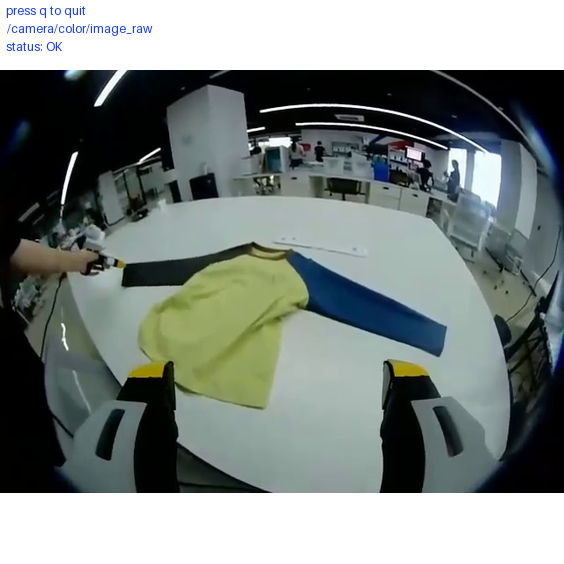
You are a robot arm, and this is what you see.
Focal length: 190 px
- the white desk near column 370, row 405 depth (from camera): 20.3 cm.
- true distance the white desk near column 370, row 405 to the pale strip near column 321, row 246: 45.2 cm.
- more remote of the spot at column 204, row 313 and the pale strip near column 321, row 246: The pale strip near column 321, row 246.
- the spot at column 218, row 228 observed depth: 74.5 cm.
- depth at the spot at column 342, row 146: 487.5 cm.
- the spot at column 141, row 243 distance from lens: 76.6 cm.
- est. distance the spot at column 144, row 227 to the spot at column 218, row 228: 73.2 cm.
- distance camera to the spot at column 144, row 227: 100.0 cm.
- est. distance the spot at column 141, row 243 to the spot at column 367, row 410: 108.6 cm.
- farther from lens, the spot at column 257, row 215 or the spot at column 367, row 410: The spot at column 257, row 215.
